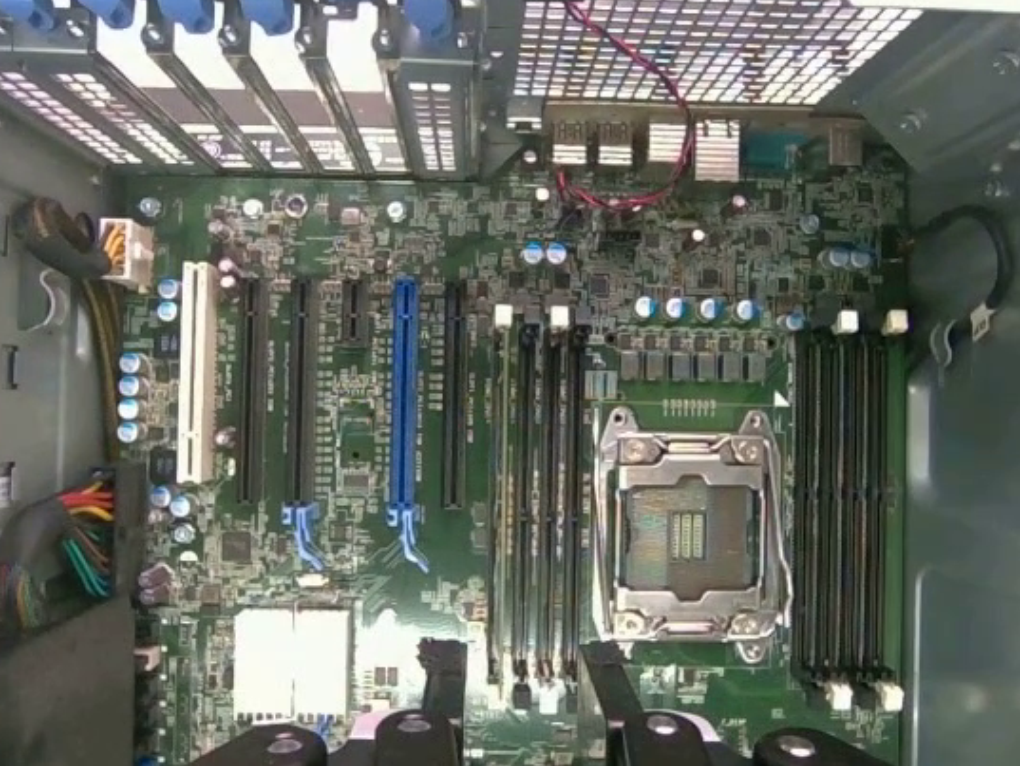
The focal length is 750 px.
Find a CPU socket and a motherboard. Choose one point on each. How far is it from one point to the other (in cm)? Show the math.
CPU socket: pixel (688, 502), depth ~ 30.3 cm
Motherboard: pixel (494, 417), depth ~ 30.4 cm
Gap across the image ~ 8.6 cm
Depth gap = 30.4 - 30.3 = 0.1 cm
Straight-line distance = sqrt(gap across the image**2 + depth gap**2) = sqrt(8.6**2 + 0.1**2) = 8.6 cm
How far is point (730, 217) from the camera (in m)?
0.31
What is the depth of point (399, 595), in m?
0.30
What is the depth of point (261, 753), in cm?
9.1
